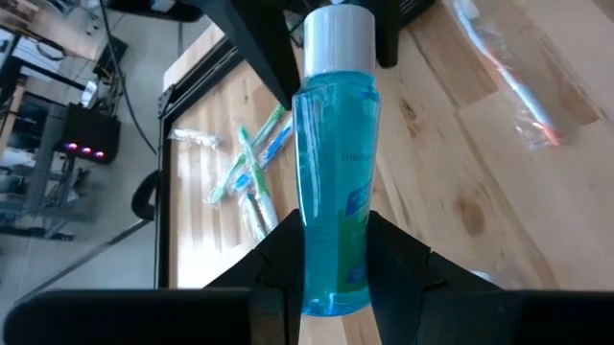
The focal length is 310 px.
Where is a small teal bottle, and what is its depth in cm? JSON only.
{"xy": [336, 172], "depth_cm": 8.4}
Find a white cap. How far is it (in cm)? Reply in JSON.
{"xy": [338, 39], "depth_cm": 8.7}
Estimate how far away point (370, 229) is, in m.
0.091
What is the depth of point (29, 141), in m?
2.909
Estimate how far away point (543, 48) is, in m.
0.267
